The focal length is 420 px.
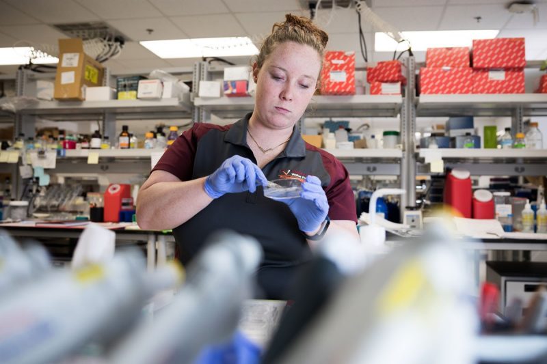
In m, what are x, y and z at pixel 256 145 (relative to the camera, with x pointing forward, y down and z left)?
(1.50, -0.13, 0.06)

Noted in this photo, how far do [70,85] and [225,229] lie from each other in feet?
9.01

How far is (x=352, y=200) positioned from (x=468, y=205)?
1.94 metres

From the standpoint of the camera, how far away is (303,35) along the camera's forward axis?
1.41 meters

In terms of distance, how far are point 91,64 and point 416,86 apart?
2.70 m

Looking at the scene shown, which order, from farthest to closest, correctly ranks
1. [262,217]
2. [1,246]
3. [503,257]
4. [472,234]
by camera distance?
[503,257] > [472,234] > [262,217] > [1,246]

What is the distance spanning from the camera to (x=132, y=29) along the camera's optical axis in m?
5.07

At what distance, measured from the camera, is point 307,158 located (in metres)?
1.49

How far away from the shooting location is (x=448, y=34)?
5.04 m

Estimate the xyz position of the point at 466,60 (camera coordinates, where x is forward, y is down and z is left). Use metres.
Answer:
(3.11, -0.90, -1.42)

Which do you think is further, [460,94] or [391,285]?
[460,94]

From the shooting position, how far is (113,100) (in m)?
3.44

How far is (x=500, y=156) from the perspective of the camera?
294 cm

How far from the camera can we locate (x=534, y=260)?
3.12 meters

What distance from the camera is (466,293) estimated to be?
12.3 inches

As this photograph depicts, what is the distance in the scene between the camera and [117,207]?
10.9 ft

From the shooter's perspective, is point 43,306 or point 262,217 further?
point 262,217

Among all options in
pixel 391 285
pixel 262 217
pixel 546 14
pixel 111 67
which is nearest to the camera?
pixel 391 285

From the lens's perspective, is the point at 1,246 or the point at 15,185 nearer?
the point at 1,246

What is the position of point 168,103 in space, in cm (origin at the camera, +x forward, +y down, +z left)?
(334, -62, 83)

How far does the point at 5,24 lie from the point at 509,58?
536cm

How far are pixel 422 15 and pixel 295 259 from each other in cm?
408

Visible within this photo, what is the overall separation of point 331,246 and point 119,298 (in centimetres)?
16
